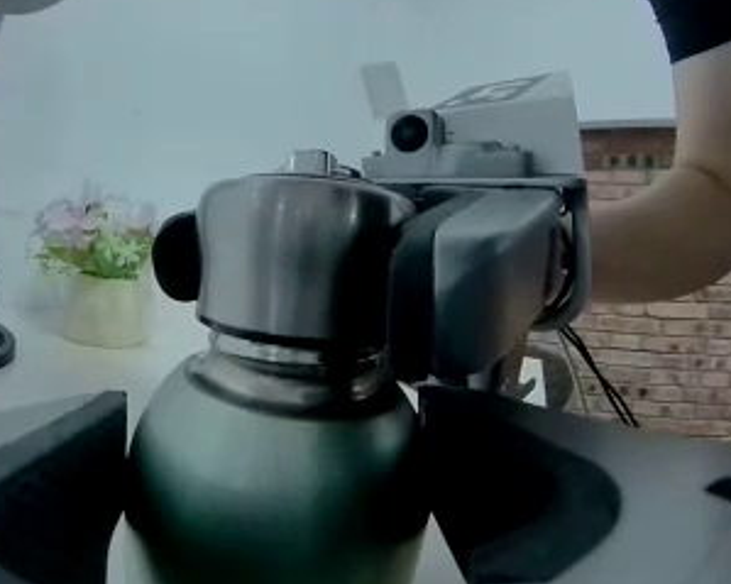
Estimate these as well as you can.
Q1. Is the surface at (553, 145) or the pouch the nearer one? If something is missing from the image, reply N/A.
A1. N/A

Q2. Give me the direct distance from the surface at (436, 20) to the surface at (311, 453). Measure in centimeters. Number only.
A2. 164.8

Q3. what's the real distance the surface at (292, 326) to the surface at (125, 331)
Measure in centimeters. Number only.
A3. 36.7

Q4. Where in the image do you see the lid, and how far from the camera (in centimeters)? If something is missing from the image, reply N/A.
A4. (292, 252), 6.4 centimeters

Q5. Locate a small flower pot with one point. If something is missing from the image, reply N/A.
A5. (103, 274)

